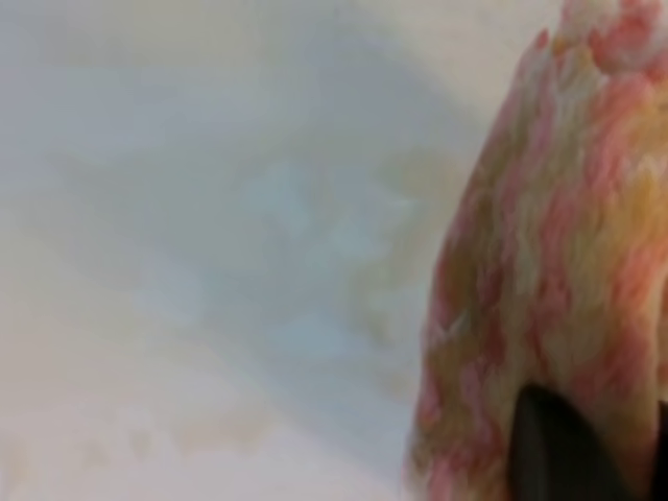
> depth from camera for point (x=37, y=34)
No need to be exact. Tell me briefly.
Estimated at 190mm.
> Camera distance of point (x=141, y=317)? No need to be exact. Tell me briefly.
Maybe 171mm.
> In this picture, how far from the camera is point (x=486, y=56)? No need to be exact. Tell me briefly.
Estimated at 167mm.
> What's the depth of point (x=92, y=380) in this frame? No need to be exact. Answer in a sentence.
Point (x=92, y=380) sits about 170mm away.
